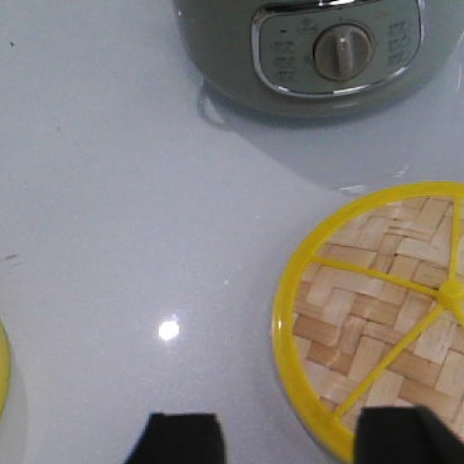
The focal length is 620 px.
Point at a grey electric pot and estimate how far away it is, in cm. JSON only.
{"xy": [295, 57], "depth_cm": 43.8}
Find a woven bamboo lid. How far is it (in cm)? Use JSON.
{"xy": [446, 296], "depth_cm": 37.4}
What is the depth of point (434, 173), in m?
0.48
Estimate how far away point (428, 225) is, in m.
0.42
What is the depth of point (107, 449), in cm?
39.3
